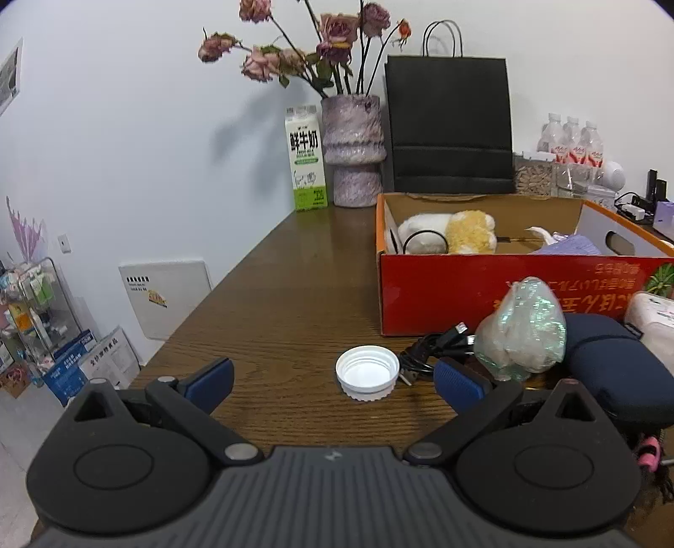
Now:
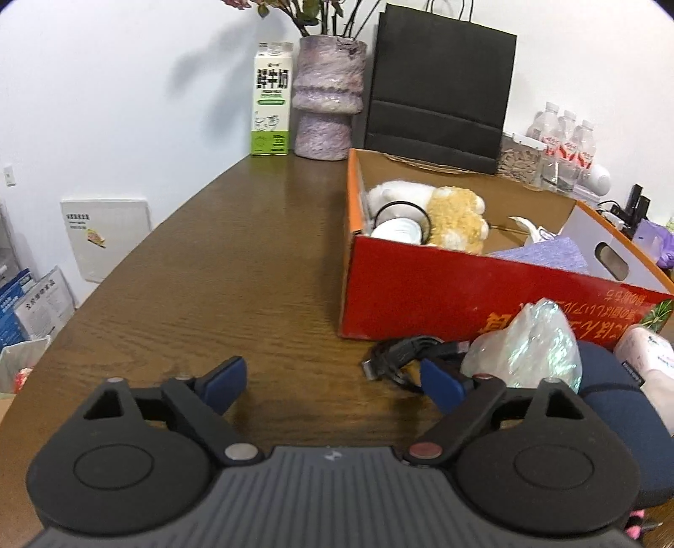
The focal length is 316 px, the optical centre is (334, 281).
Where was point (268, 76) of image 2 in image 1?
[299, 138]
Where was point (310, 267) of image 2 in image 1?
[356, 292]
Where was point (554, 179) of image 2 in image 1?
[569, 186]
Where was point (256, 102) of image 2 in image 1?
[293, 163]
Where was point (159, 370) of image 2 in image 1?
[244, 372]
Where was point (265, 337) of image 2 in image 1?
[325, 343]
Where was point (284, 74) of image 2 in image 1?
[313, 135]
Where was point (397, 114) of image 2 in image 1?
[416, 155]
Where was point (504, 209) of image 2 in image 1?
[520, 223]
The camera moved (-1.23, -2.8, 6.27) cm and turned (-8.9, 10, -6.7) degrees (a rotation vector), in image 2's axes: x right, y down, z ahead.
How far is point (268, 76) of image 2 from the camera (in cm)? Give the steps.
In image 1: (299, 138)
Lens distortion: too large to triangulate
Estimated depth ≈ 48.6 cm
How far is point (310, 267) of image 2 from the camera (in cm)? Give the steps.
In image 1: (356, 292)
Lens distortion: small
Without the rotation = (356, 292) rotated by (8.9, -10, 6.7) degrees = (302, 242)
Parallax in y = 242 − 267 = -25 px
Pixels from centre = 242 − 281 = -39 px
Depth = (focal length × move down − pixels from centre × move ahead) / parallax = (316 × (-2.8) − (-39) × 6.27) / (-25) = (-884.8 − (-244.53)) / (-25) = -640.27 / (-25) = 25.6 cm
